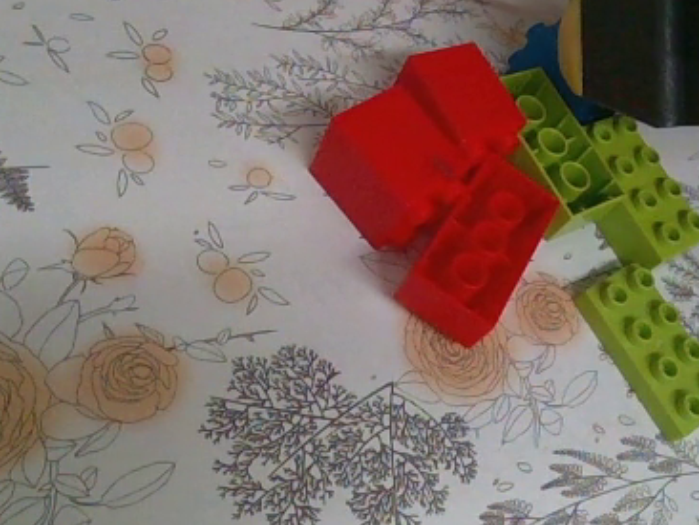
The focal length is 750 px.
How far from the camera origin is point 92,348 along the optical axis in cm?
21.8

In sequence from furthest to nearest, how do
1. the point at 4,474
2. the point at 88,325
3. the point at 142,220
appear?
the point at 142,220, the point at 88,325, the point at 4,474

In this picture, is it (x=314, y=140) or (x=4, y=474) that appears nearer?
(x=4, y=474)

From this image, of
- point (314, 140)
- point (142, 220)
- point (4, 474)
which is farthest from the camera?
point (314, 140)

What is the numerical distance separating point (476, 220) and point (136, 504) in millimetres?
140

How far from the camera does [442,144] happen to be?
0.821ft

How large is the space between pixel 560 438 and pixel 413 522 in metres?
0.063

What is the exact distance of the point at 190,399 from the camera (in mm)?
219

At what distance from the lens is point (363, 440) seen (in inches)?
8.99

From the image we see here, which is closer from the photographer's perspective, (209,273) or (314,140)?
(209,273)

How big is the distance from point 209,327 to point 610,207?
15.7cm

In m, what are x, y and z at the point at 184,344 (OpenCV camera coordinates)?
(-0.049, 0.025, 0.226)

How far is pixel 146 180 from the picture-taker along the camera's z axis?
248mm

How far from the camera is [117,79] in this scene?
26.2 cm

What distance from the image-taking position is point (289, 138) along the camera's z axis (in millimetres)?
272

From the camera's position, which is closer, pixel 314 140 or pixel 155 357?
pixel 155 357

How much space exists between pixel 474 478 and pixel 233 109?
15.2cm

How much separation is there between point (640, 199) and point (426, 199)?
95 millimetres

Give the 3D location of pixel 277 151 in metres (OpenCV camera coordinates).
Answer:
(-0.025, -0.039, 0.268)

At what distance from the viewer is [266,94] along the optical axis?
0.278 metres

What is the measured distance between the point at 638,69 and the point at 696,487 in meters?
0.148

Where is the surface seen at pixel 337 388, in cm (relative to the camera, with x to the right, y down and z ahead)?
(-0.4, 4.0, 23.4)

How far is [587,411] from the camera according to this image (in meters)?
0.256
